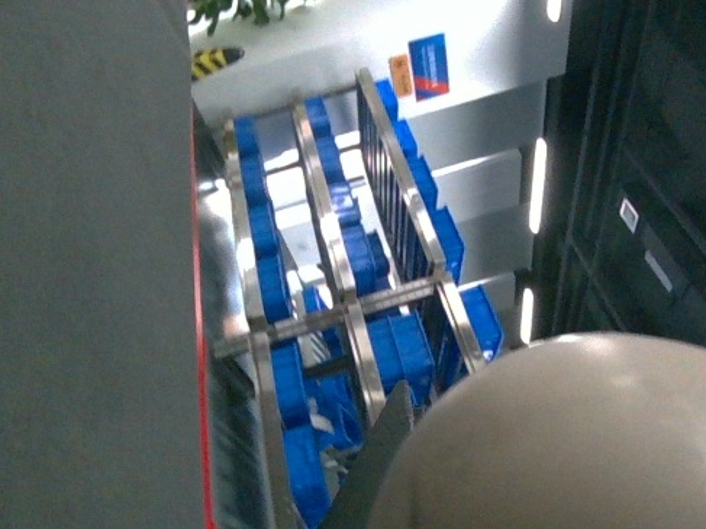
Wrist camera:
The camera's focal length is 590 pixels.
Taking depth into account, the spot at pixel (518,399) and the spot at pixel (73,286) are 22 inches apart.
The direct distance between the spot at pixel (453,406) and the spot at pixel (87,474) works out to 19 inches.
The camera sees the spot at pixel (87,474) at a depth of 20 inches.
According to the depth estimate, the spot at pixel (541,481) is 3 inches from the camera.
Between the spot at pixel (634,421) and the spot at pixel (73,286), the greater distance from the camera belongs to the spot at pixel (73,286).
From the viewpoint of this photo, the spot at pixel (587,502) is 3 inches away.
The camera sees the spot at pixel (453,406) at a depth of 4 inches.
